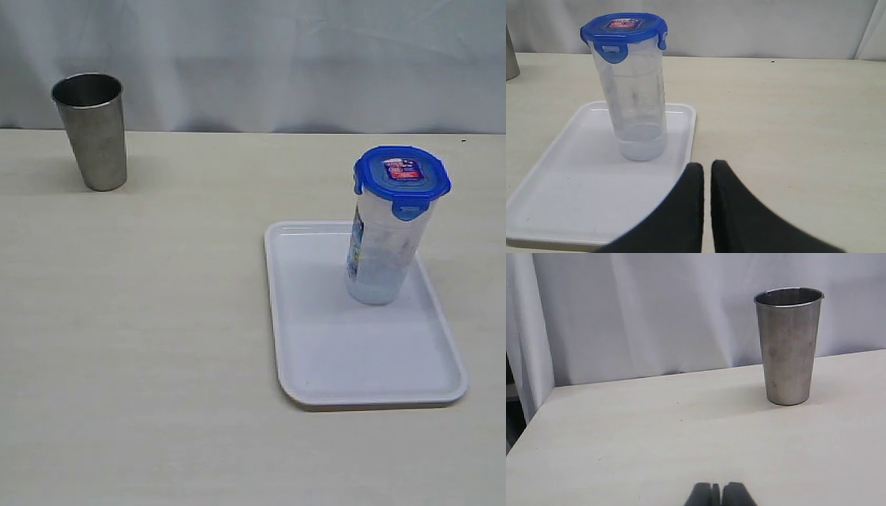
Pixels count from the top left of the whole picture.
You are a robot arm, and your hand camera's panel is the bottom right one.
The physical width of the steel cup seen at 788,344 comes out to 7.2cm.
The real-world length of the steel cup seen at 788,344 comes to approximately 15.9cm.
